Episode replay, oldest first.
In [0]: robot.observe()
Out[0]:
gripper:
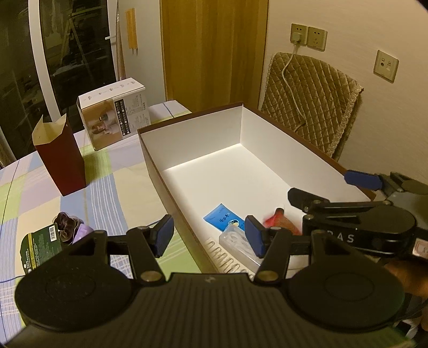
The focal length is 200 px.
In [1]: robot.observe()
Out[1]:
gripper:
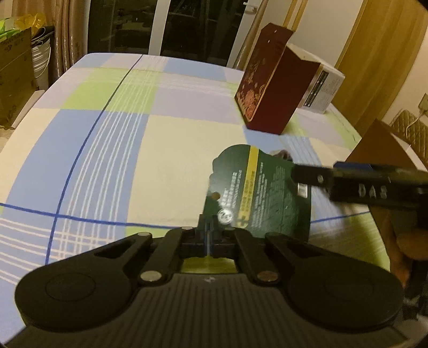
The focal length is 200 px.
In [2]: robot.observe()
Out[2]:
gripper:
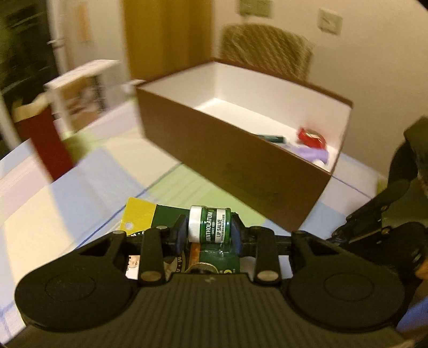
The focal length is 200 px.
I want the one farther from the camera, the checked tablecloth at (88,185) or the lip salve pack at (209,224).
the checked tablecloth

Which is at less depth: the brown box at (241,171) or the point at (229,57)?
the brown box at (241,171)

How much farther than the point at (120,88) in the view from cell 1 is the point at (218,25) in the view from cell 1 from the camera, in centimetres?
about 102.5 centimeters

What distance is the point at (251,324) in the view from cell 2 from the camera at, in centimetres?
about 4.0 centimeters

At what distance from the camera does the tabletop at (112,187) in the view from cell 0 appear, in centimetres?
about 40.1 centimeters

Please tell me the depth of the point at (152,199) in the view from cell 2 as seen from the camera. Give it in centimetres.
about 29.3 centimeters

